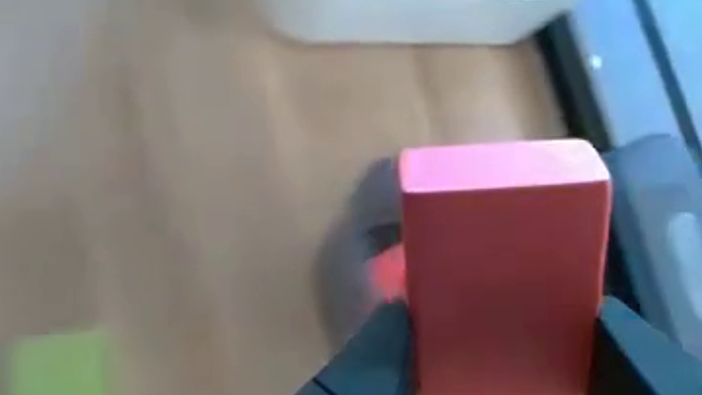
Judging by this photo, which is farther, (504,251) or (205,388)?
(205,388)

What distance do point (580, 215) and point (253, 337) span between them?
8.94 inches

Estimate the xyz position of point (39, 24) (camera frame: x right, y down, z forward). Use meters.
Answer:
(-0.136, -0.077, 0.301)

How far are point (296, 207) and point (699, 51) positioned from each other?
204.0 cm

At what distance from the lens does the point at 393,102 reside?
0.361 metres

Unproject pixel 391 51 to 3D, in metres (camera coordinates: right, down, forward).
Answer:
(0.025, -0.085, 0.372)

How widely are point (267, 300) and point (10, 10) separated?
0.556 ft

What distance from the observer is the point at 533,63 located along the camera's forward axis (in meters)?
0.414

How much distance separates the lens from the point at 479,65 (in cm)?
39.5

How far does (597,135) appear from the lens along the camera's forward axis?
1.334 ft

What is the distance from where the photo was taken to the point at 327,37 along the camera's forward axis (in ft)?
1.151

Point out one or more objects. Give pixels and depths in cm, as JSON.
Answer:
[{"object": "red block", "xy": [506, 304], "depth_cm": 9.1}]

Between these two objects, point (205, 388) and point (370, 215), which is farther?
point (370, 215)

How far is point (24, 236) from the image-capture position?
0.888 feet

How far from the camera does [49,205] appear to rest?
10.95 inches

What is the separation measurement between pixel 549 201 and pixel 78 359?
0.202 metres

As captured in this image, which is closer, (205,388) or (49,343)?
(49,343)

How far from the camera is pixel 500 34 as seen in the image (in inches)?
15.45
